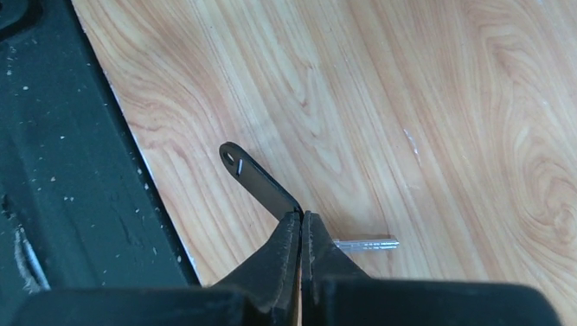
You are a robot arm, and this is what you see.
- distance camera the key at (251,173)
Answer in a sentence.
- I'd estimate 16.3 cm.
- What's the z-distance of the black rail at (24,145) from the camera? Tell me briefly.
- 18.0 cm from the camera.
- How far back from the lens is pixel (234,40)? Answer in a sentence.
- The camera is 17.8 cm from pixel (234,40).
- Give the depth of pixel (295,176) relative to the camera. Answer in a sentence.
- Its depth is about 17.4 cm.
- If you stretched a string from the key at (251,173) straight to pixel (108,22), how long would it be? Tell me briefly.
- 10.2 cm or so.
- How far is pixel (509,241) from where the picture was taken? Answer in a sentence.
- I'd say 16.5 cm.
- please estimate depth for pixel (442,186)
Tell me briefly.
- Roughly 16.8 cm.
